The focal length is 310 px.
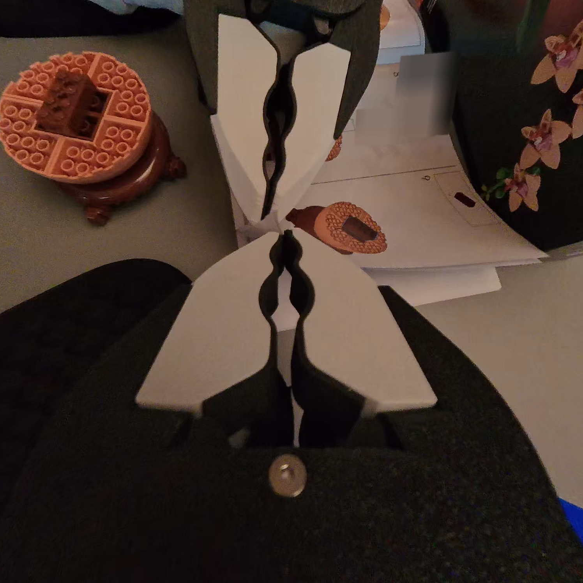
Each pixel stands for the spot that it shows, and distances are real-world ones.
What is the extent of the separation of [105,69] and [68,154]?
5.6cm

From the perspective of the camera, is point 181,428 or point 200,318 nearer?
point 181,428

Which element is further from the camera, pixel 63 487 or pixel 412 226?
pixel 412 226

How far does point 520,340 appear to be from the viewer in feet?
0.714

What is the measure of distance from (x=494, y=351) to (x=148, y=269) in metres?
0.230

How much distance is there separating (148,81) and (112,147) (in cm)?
10.9

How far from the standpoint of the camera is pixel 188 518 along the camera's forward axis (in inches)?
1.91

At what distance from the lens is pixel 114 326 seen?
18.4cm

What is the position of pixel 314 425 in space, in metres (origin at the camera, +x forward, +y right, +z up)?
(0.198, 0.013, -0.078)

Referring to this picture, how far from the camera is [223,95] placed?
0.425 feet

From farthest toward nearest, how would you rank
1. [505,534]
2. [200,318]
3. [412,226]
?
[412,226], [200,318], [505,534]

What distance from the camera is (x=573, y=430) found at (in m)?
0.212

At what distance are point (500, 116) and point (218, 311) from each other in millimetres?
222

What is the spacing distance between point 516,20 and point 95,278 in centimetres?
29.1

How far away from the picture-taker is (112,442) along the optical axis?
60 millimetres

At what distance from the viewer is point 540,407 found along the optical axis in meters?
0.213

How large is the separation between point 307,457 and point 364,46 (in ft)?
0.560

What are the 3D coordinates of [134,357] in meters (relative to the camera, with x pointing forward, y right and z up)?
(0.074, -0.037, -0.015)

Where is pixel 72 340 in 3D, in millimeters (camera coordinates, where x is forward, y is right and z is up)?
(181, -124, -26)

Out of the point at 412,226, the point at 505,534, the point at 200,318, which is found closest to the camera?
the point at 505,534

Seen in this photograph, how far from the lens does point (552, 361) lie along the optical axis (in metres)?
0.217

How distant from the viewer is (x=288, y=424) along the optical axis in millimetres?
197
